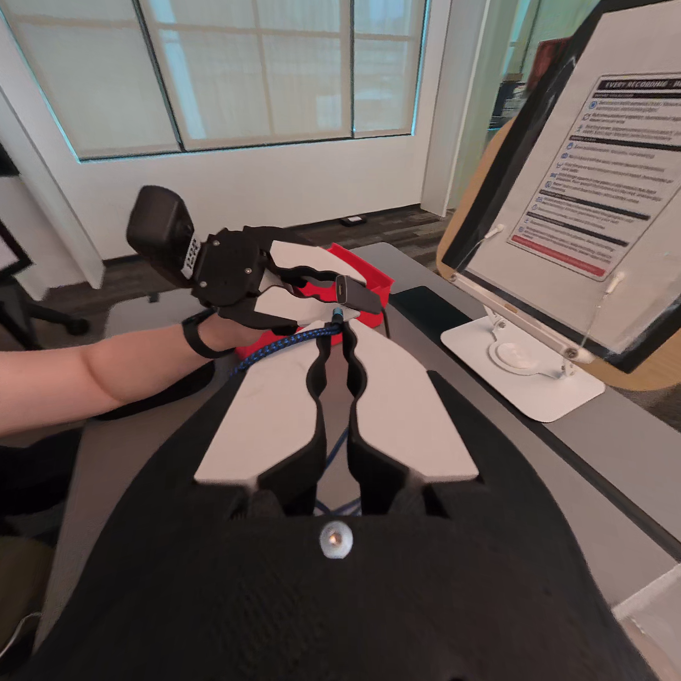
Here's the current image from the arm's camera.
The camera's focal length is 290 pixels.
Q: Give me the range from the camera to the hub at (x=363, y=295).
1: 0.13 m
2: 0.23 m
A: 2
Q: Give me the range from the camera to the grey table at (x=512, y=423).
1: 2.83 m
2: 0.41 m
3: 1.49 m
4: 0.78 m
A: 2
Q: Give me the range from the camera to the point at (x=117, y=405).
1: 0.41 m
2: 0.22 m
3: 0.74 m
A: 1
